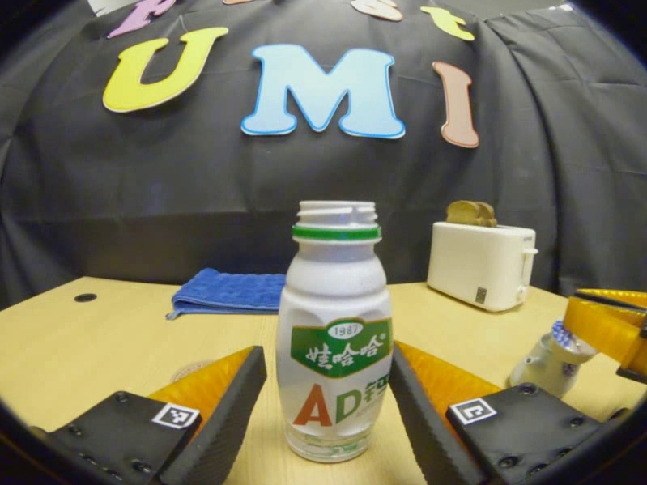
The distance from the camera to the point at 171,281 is 55 centimeters.
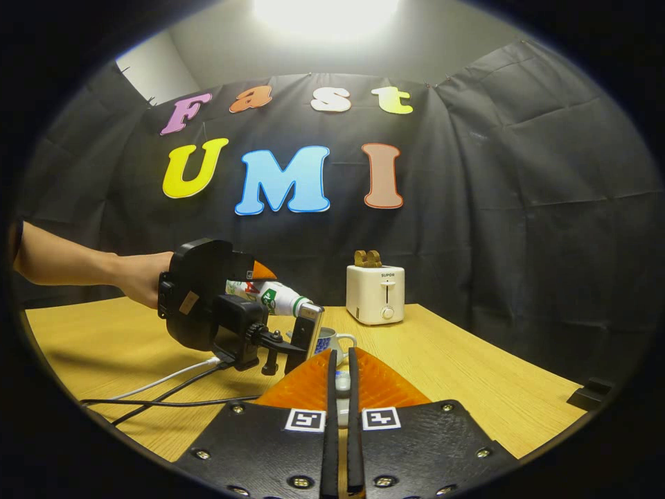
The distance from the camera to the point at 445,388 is 20 centimeters.
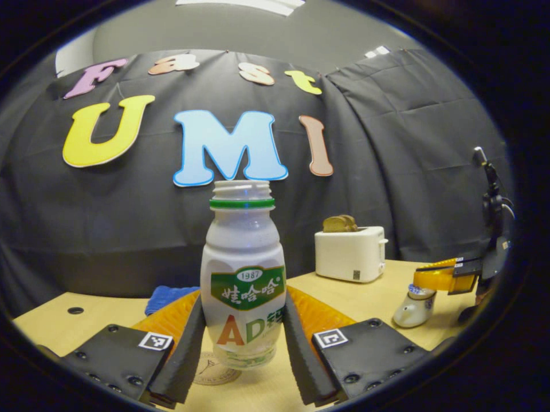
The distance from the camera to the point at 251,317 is 9 centimeters.
